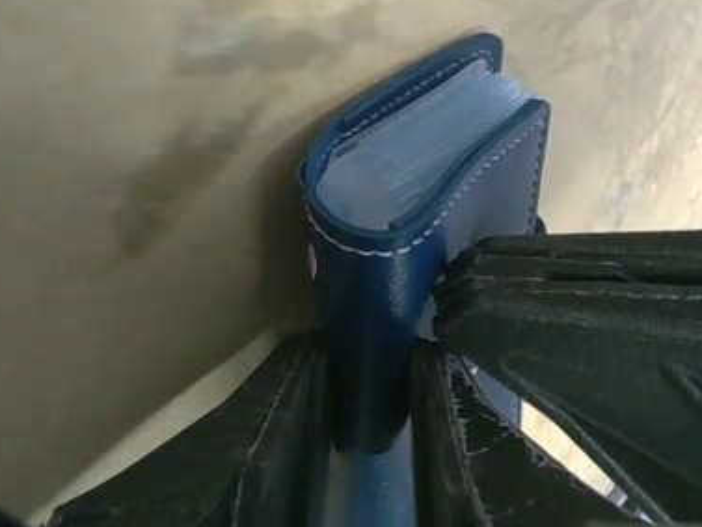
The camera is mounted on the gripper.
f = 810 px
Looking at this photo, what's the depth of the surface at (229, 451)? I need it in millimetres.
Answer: About 90 millimetres
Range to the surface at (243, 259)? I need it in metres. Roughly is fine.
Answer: About 0.14 metres
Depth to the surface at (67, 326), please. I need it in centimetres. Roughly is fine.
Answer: About 12 centimetres
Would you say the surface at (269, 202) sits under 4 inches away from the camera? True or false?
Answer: False
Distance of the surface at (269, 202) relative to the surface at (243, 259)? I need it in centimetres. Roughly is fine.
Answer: About 1 centimetre
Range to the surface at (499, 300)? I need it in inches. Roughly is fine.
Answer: About 5 inches
